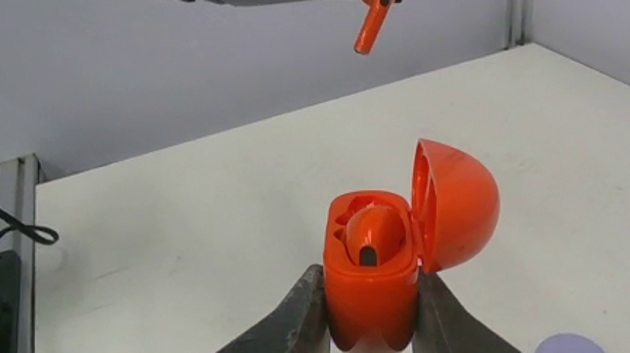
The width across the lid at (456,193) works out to 0.019 m.
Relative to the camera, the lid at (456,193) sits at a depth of 0.114 m.
